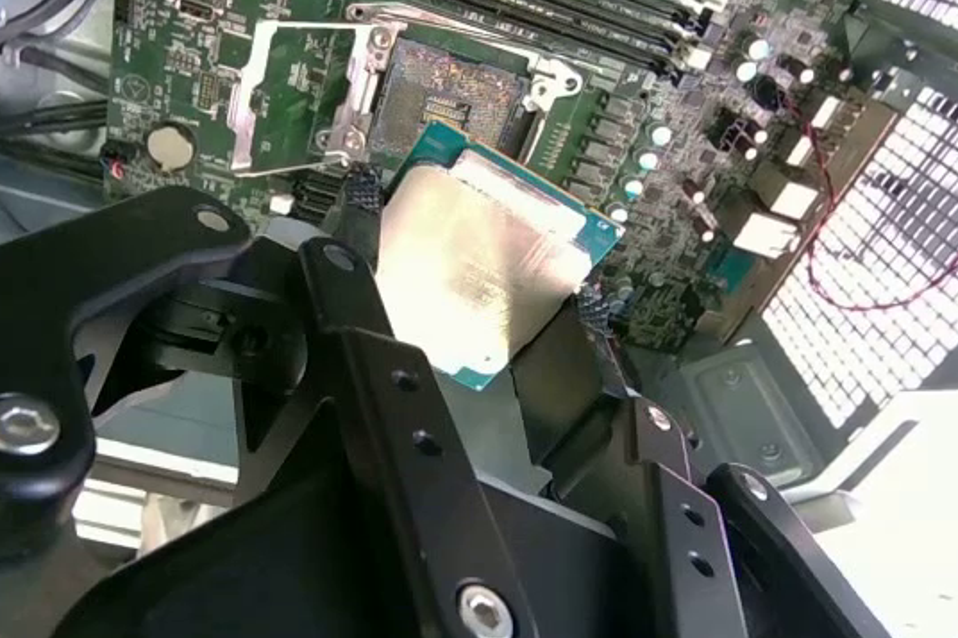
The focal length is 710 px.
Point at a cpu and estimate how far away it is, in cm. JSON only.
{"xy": [485, 258], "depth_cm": 14.2}
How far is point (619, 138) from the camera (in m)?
0.31
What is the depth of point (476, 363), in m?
0.16
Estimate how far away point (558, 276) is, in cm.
14.5
